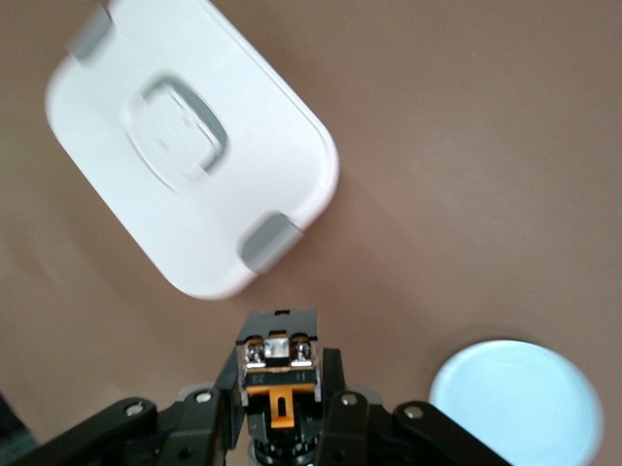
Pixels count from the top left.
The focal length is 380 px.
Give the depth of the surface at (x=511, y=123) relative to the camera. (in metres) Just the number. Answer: 0.458
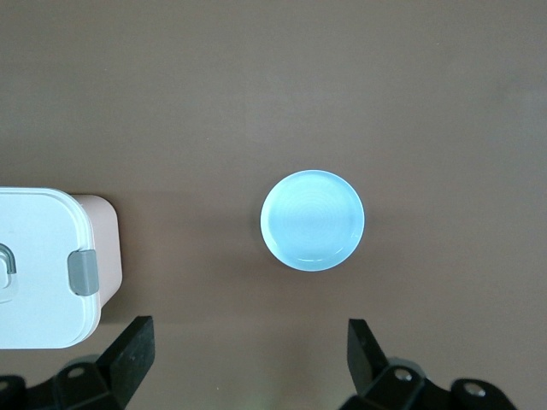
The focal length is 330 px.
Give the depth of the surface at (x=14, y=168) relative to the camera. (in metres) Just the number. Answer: 0.599
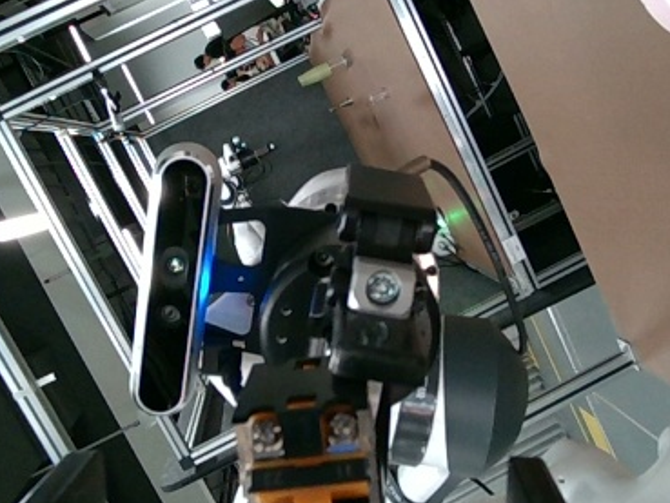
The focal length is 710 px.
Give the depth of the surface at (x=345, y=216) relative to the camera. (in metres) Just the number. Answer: 0.299
